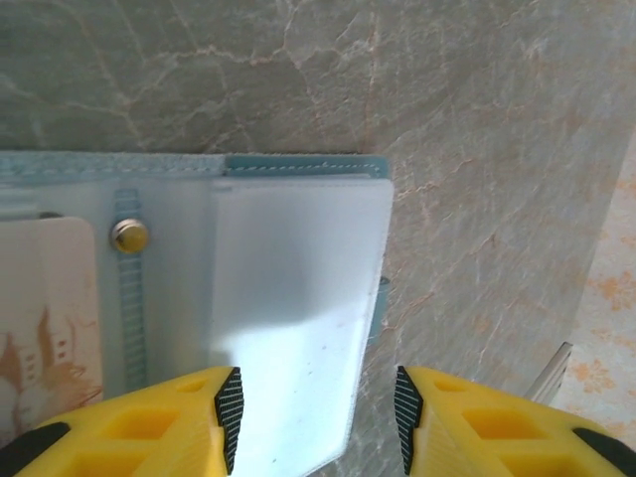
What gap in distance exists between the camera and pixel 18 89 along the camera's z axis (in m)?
0.060

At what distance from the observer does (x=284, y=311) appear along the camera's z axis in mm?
96

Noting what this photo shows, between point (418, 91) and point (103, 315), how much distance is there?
11.6cm

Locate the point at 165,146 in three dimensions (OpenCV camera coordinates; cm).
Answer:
(-3.0, -1.9, 7.9)

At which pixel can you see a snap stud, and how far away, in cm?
[130, 235], 7.3 cm

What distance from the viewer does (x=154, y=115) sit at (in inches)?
2.97

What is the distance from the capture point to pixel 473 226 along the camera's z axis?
0.198 m

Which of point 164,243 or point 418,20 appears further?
point 418,20

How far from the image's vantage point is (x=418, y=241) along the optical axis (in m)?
0.163

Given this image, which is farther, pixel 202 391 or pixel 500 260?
pixel 500 260

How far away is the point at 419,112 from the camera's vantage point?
0.449 feet

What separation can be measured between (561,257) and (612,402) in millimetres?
352

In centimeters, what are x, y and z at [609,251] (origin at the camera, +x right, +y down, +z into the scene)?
(39.0, 1.6, 50.9)

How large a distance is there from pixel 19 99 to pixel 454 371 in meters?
0.248

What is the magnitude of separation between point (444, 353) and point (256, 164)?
0.176 m

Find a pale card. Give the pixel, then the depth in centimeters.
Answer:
[45,298], 6.1 centimeters

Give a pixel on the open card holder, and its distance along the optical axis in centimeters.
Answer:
(298, 165), 10.1 centimeters

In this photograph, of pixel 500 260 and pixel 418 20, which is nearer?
pixel 418 20

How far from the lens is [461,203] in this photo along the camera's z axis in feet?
0.592

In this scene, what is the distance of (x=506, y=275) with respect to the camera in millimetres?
259
